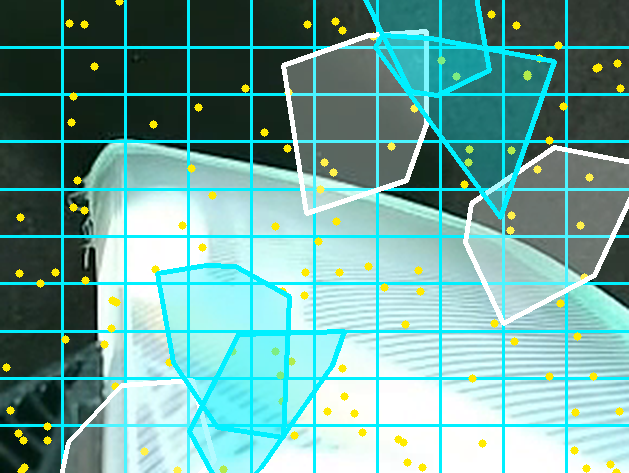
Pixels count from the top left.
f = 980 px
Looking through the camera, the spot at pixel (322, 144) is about 21.2 centimeters away.
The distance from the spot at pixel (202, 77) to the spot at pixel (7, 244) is 5.4 centimeters.
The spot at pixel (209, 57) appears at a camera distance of 20.3 centimeters.
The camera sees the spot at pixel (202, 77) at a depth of 20.3 centimeters.
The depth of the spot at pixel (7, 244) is 19.8 centimeters.
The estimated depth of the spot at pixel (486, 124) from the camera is 21.9 centimeters.
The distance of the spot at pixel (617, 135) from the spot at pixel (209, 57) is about 9.2 centimeters.
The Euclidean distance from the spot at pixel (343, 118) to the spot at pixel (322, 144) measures 0.7 centimeters.
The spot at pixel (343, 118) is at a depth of 21.1 centimeters.
